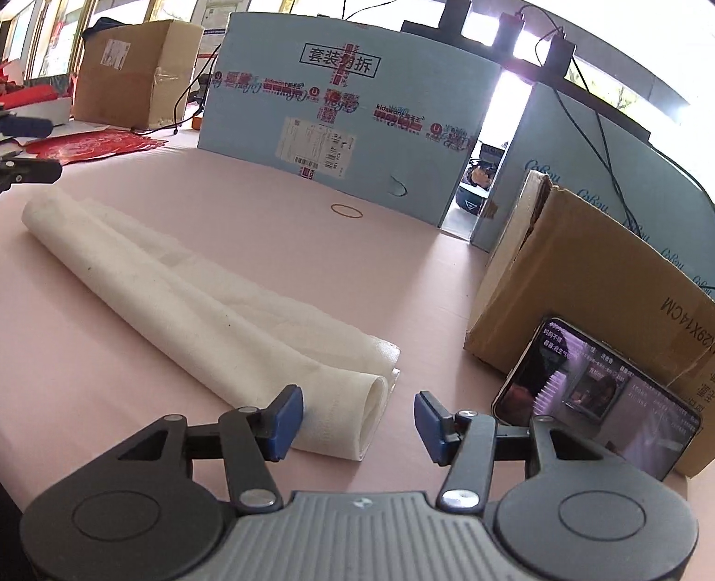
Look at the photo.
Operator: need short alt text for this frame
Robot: Robot gripper facing a folded cream cloth on a table
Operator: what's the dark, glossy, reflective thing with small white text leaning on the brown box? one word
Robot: Phone
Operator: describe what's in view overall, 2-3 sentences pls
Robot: A two-fingered gripper is over a pinkish tabletop, with a long folded cream cloth lying in front of it. Large light-blue cartons stand at the back, with brown cardboard boxes to the left and right. A dark-screened device leans against the box on the right, and part of another dark gripper shows at the left edge.
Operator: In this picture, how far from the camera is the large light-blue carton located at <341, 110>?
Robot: approx. 49.9 cm
